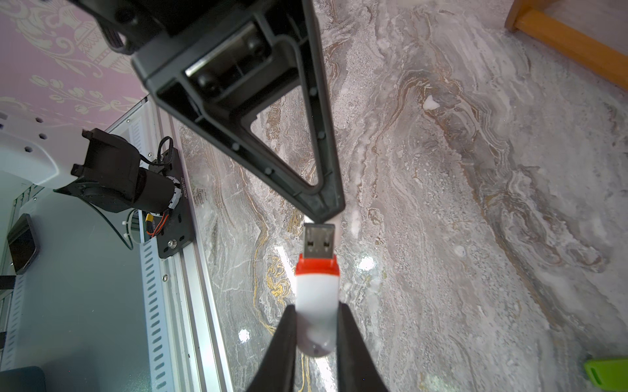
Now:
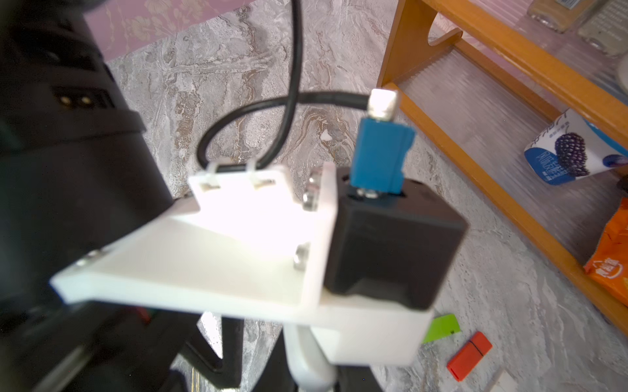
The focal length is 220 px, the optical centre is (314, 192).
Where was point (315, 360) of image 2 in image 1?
moved
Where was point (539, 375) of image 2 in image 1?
out of view
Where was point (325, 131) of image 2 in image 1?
[429, 98]
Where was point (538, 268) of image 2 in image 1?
out of view
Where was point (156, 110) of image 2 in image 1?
hidden
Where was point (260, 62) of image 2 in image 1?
[342, 32]
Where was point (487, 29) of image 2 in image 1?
out of view
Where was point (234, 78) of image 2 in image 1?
hidden
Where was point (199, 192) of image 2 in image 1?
moved
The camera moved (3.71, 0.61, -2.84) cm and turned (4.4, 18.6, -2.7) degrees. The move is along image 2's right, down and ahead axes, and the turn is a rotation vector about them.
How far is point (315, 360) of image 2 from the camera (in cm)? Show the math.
In image 1: it moved, so can't triangulate
Depth by eye ≈ 5.9 cm
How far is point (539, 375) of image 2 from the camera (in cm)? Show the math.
In image 1: out of view, so can't triangulate
Depth by eye ≈ 24.2 cm
